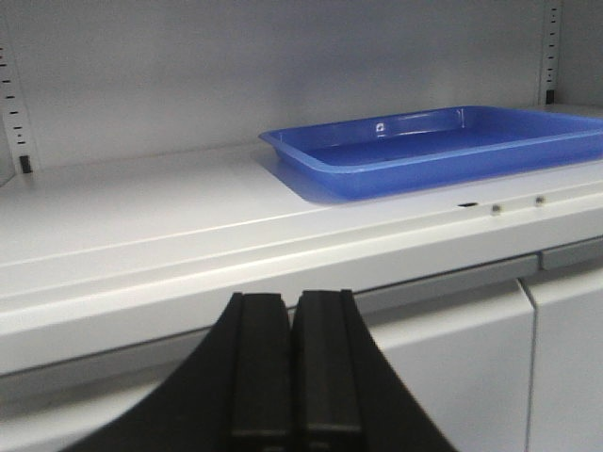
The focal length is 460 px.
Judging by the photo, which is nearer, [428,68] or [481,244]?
[481,244]

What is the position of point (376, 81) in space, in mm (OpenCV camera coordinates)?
(137, -199, 748)

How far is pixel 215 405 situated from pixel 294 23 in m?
0.683

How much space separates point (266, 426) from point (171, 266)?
24.1 centimetres

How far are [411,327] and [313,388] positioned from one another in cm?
26.7

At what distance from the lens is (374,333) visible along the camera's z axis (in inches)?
12.45

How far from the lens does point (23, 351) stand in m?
0.255

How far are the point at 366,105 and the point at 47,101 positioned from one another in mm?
466

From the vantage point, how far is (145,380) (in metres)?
0.284

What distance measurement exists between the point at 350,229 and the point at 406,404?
256 mm

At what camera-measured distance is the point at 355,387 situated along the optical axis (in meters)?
0.078

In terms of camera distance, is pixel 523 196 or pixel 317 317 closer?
pixel 317 317

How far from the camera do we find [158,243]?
345 mm

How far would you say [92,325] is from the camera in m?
0.265

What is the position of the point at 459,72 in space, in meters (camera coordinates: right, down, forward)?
(0.282, -0.224, 0.785)

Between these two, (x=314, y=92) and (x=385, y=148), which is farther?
(x=314, y=92)

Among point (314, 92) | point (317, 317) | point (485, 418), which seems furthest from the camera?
point (314, 92)

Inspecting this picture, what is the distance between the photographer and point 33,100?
619mm

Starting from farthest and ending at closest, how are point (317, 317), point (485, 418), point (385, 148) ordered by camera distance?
point (385, 148)
point (485, 418)
point (317, 317)

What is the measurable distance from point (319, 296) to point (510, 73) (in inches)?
32.87

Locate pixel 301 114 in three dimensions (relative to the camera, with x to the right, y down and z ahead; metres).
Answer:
(0.016, -0.143, 0.728)

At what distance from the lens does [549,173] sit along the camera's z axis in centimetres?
43.0

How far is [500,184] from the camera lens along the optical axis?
41.2cm
